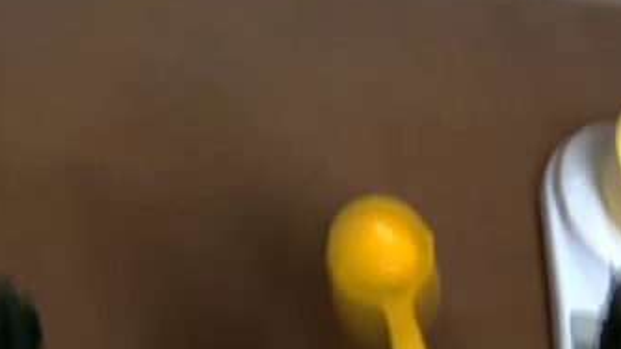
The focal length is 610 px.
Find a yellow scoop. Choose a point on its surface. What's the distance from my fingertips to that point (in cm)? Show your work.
Where the fingertips would meet: at (315, 318), depth ≈ 9.5 cm
Yellow scoop: at (382, 268), depth ≈ 38.2 cm
Ahead = object depth - fingertip depth = 38.2 - 9.5 = 28.7 cm
Right of the fingertips ≈ 3.9 cm
Down from the fingertips ≈ 7.0 cm
Straight-line distance = √(ahead² + right² + down²) = √(28.7² + 3.9² + 7.0²) = 29.8 cm
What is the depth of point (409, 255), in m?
0.388
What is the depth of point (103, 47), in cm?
49.9
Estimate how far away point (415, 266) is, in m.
0.382
